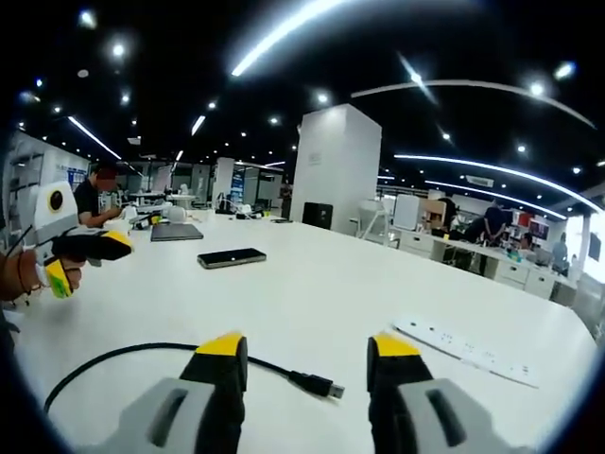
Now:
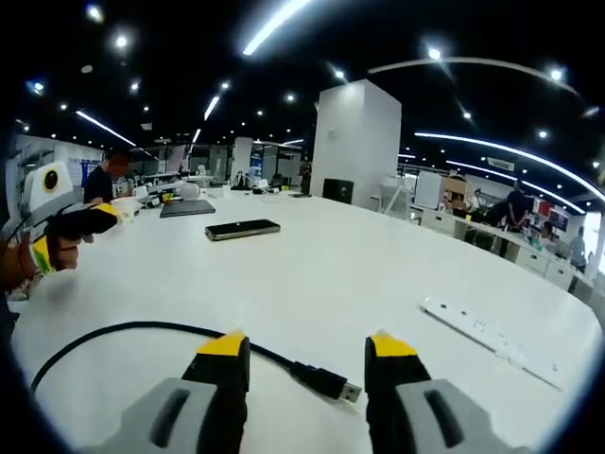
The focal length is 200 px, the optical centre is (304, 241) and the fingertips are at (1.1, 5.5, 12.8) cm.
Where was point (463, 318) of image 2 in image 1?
[431, 333]
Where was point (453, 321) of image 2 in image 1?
[421, 335]
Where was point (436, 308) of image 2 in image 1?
[406, 326]
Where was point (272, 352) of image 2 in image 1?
[271, 364]
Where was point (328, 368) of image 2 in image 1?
[318, 374]
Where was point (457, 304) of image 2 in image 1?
[427, 320]
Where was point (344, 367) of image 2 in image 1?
[330, 374]
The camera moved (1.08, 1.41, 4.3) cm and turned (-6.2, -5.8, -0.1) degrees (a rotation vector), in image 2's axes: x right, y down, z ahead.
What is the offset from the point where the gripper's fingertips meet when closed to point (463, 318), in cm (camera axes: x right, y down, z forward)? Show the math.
Match in image 1: (431, 333)
Lens distortion: too large to triangulate
Depth by eye ≈ 18.0 cm
Right of the camera ≈ 20.3 cm
Down from the camera ≈ 9.8 cm
Offset = (right, down, depth) - fingertips = (20.3, 9.8, 18.0) - (1.1, 5.5, 12.8) = (19.2, 4.3, 5.2) cm
Would closing now pinch that exact spot? no
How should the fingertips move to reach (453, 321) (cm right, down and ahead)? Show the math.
Match in image 1: (421, 335)
Lens distortion: too large to triangulate
Depth by eye ≈ 17.7 cm
Right of the camera ≈ 18.0 cm
Down from the camera ≈ 9.6 cm
Offset = (right, down, depth) - fingertips = (18.0, 9.6, 17.7) - (1.1, 5.5, 12.8) = (16.9, 4.1, 4.9) cm
Would closing now pinch that exact spot? no
